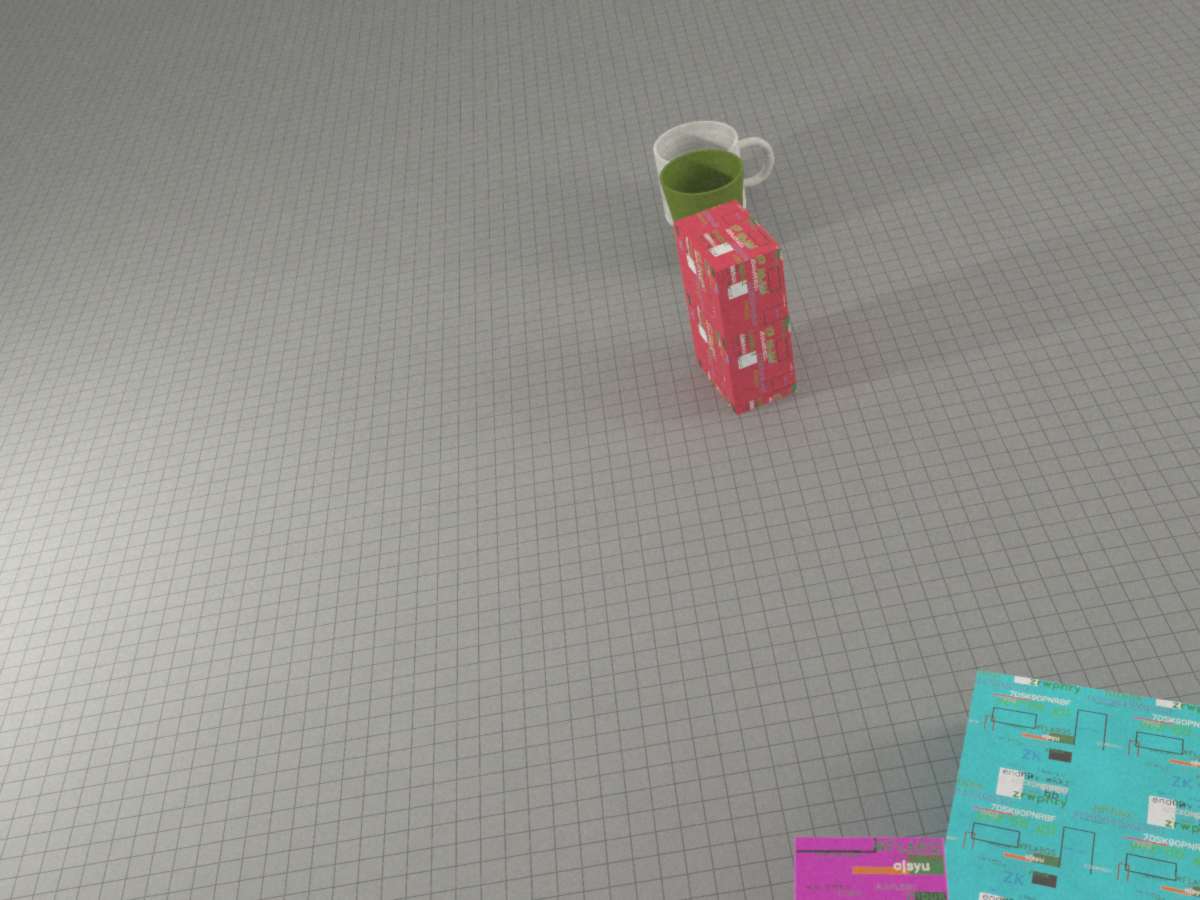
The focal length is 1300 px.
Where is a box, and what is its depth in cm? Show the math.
Position in the image: (737, 305)
Edges: (721, 204), (756, 407)
Apparent size = sqrt((756 - 721)**2 + (407 - 204)**2) = 206 px
Actual size ~ 18.5 cm
Distance from the camera = focal length * actual size / apparent size = 1300 * 18.5 / 206 = 116.7 cm
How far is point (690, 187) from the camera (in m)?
1.365
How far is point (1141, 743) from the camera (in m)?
0.808
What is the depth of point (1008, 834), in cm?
78.1
